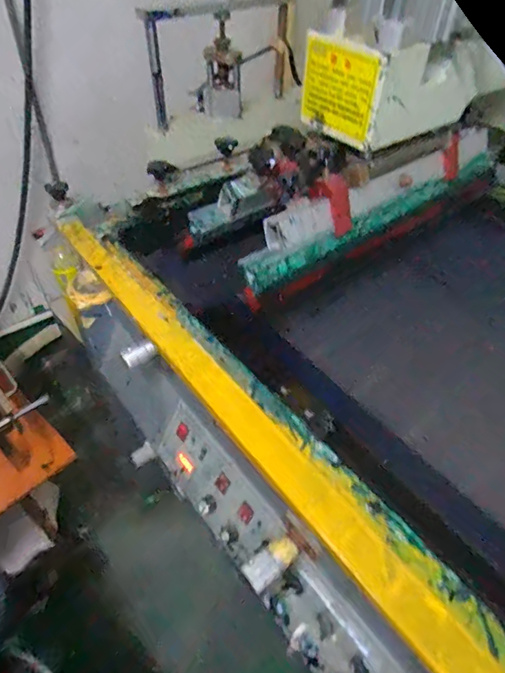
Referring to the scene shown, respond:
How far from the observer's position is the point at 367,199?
0.621m

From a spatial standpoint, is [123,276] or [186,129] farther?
[186,129]

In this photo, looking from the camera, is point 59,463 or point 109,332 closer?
point 109,332

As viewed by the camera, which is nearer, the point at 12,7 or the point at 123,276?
the point at 123,276

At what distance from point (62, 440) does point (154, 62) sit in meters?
0.853

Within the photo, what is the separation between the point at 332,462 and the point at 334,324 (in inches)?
9.43

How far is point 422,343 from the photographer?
63.5cm

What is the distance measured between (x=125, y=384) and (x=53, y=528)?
0.610m

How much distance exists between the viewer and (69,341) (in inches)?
71.03

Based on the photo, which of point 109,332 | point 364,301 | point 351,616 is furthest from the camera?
point 109,332

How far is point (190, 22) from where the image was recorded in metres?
0.819

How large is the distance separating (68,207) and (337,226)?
1.570 ft

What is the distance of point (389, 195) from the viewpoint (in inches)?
25.72

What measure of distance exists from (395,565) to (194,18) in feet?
3.039

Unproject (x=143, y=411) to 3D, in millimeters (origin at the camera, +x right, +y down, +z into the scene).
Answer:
(-210, 143, 847)

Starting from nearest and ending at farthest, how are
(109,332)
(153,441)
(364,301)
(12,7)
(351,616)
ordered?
(351,616)
(364,301)
(153,441)
(109,332)
(12,7)

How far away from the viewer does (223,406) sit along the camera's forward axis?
520 mm

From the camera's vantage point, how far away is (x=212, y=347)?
1.960 feet

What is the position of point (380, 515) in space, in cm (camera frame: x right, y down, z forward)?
(12.7, 17.8, 43.9)

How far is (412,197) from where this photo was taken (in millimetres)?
691

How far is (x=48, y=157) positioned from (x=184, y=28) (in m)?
0.839

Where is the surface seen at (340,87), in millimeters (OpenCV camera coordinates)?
(111, -315, 557)

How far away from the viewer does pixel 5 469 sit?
1032mm
